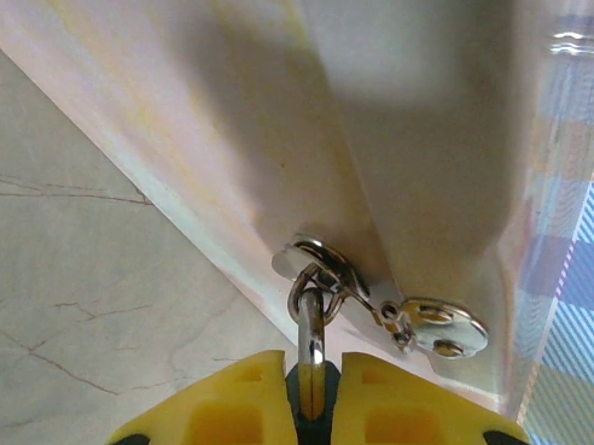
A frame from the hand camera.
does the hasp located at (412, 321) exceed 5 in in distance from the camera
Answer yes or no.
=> No.
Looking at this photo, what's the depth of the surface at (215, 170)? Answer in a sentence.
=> In this image, the depth of the surface at (215, 170) is roughly 3.2 in.
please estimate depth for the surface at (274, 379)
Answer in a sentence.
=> Seen from the camera, the surface at (274, 379) lies at a depth of 3.1 in.
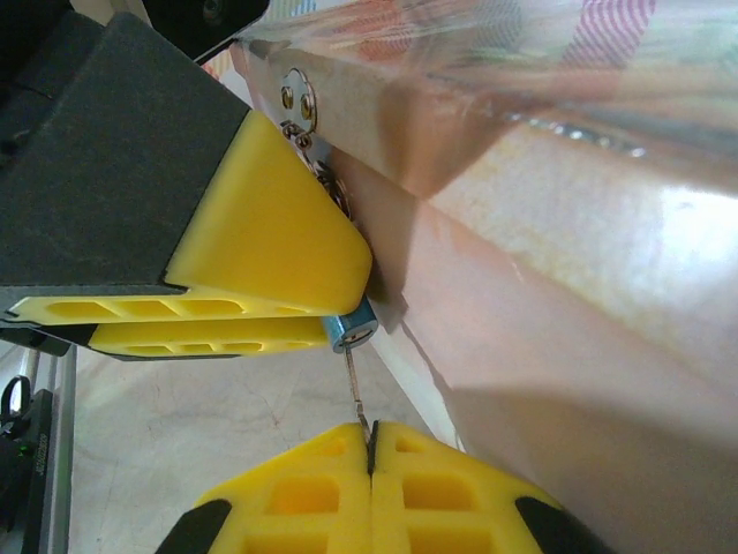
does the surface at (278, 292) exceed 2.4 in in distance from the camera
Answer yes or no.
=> Yes.
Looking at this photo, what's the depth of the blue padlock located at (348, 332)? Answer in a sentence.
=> In this image, the depth of the blue padlock located at (348, 332) is roughly 4.0 in.
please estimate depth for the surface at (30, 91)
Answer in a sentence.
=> Seen from the camera, the surface at (30, 91) lies at a depth of 3.0 in.
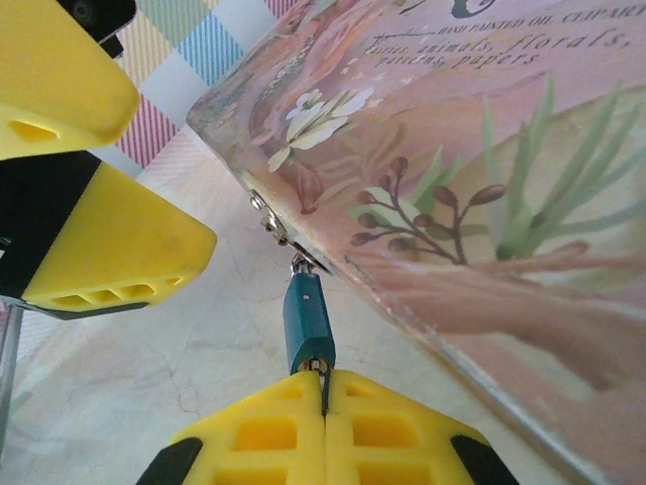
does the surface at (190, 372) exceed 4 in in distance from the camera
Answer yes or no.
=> Yes.
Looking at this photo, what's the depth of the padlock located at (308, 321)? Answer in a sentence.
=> In this image, the depth of the padlock located at (308, 321) is roughly 3.9 in.
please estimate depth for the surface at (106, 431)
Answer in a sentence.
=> Seen from the camera, the surface at (106, 431) lies at a depth of 9.2 in.
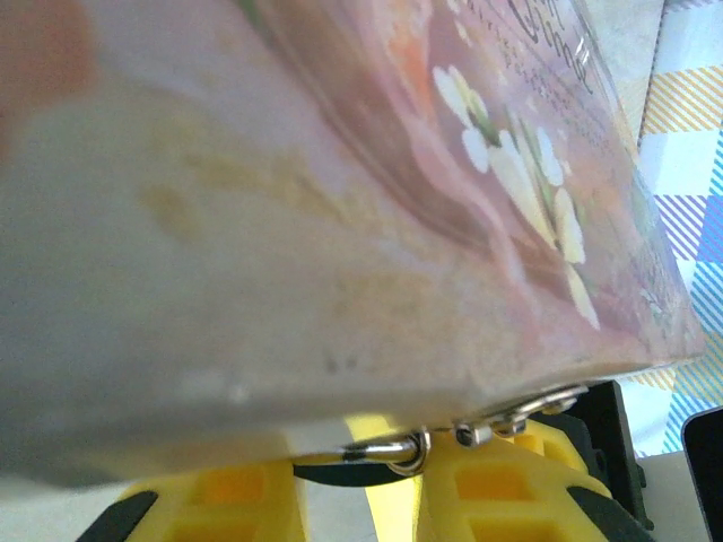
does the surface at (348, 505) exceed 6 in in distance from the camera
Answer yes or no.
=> Yes.
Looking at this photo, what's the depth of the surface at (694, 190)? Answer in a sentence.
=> In this image, the depth of the surface at (694, 190) is roughly 23.1 in.
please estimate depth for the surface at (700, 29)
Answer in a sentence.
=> Seen from the camera, the surface at (700, 29) lies at a depth of 23.7 in.
